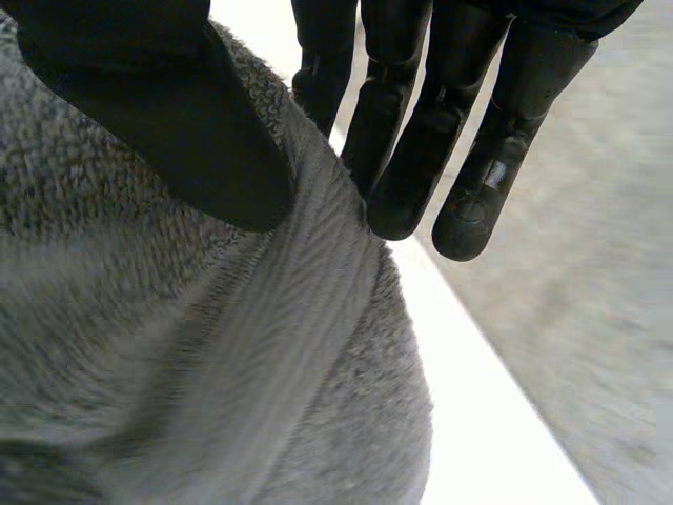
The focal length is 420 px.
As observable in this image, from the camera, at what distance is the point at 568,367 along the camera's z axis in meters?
0.51

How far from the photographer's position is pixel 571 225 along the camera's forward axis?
0.52m

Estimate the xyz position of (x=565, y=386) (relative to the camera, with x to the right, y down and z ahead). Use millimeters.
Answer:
(288, 170, 509)

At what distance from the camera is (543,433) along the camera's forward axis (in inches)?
19.51

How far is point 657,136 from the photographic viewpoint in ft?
1.56

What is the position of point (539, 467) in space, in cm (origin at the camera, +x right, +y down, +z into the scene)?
(21.7, 22.9, 43.1)

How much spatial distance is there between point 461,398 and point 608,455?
0.22 meters

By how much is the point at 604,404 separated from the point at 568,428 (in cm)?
5.2

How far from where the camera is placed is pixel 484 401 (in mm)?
445

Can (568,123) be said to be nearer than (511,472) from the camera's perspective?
No

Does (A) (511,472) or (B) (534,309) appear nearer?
(A) (511,472)

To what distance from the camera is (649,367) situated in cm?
46.0

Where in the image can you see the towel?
(264, 348)

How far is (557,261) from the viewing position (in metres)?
0.53

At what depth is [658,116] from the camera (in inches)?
18.83

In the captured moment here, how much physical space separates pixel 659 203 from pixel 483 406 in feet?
1.01

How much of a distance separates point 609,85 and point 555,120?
0.225ft
